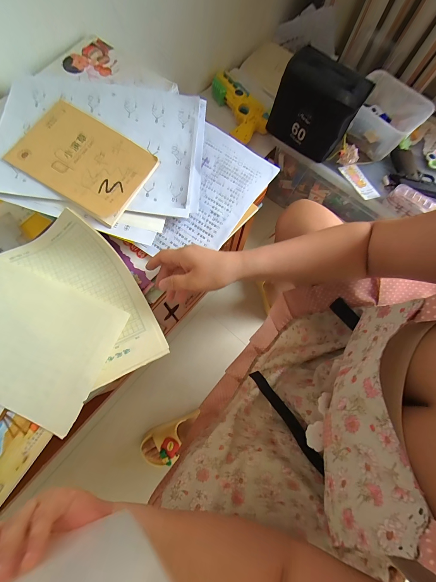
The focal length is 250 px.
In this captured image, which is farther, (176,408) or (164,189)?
(176,408)

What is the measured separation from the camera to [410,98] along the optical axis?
686 millimetres

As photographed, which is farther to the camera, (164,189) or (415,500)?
(164,189)

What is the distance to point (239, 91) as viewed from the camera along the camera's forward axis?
30.36 inches

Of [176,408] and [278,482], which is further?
[176,408]

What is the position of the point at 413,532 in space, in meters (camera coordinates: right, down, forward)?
(0.134, 0.165, 0.173)

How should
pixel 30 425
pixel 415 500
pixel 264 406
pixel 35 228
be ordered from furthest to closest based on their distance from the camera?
pixel 264 406 → pixel 35 228 → pixel 30 425 → pixel 415 500

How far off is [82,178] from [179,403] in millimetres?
705

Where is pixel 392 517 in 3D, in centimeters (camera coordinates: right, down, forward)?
(13.2, 17.2, 19.3)

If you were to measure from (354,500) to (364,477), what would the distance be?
2.2 centimetres

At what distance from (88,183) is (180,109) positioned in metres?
0.197

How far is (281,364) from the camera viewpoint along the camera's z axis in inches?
20.53

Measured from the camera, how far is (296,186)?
0.869 meters

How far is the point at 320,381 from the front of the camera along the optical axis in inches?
16.65

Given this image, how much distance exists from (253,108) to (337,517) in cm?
92.6

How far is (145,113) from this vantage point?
0.408 meters

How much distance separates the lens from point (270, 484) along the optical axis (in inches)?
14.12

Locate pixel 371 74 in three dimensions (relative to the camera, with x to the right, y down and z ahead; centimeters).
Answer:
(40.1, -56.3, 66.3)

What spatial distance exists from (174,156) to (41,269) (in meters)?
0.281

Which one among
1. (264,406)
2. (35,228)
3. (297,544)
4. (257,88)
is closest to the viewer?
(297,544)

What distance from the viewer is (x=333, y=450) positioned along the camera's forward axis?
27.4 centimetres

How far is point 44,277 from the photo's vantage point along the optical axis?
405 mm

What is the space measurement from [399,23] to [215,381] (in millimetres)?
1401
